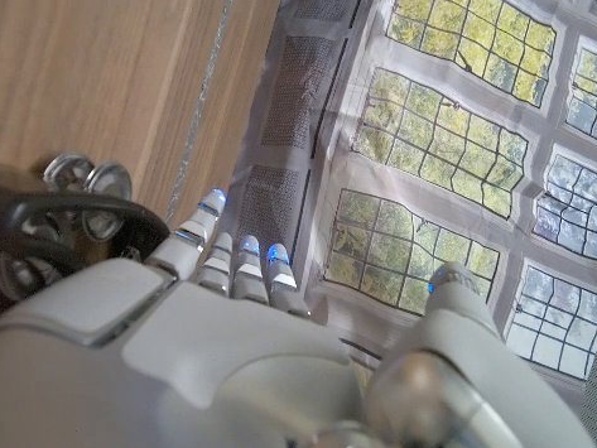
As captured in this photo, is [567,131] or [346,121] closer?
[346,121]

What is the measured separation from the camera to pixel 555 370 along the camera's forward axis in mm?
583

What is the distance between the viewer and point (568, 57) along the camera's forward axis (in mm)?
623

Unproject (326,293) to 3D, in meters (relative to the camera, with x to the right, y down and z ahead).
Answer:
(0.052, 0.124, 0.538)

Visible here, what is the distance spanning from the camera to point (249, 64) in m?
0.47

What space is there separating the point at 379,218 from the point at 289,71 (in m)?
0.32

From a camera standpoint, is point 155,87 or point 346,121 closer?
point 155,87

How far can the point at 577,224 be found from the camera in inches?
24.54

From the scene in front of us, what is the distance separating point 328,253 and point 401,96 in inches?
11.66

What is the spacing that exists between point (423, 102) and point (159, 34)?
0.48 metres

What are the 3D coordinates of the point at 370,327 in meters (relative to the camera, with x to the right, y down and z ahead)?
(0.129, 0.175, 0.512)

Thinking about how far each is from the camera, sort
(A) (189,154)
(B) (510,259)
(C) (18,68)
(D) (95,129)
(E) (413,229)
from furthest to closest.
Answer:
1. (B) (510,259)
2. (E) (413,229)
3. (A) (189,154)
4. (D) (95,129)
5. (C) (18,68)

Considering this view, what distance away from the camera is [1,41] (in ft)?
0.32

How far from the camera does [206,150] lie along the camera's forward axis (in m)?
0.36

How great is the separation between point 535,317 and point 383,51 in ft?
1.85

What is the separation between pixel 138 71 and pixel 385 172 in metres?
0.42

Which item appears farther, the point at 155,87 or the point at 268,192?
the point at 268,192

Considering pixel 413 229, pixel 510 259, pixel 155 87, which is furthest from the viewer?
pixel 510 259

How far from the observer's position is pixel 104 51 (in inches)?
5.74

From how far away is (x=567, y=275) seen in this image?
1.957 ft

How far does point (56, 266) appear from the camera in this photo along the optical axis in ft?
0.30

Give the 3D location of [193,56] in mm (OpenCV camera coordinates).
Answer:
(-96, -141, 254)

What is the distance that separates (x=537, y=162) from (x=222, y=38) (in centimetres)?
63.3
